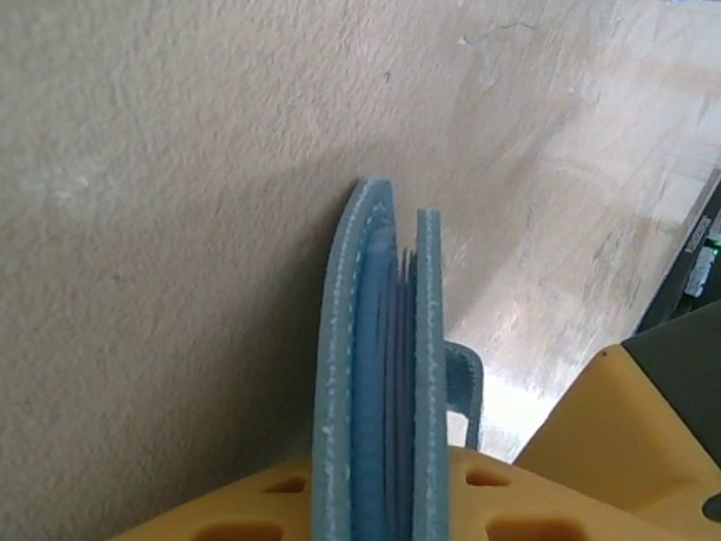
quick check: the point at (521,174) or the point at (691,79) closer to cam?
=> the point at (521,174)
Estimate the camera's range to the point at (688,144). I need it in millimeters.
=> roughly 316 mm
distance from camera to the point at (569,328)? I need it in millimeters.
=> roughly 240 mm
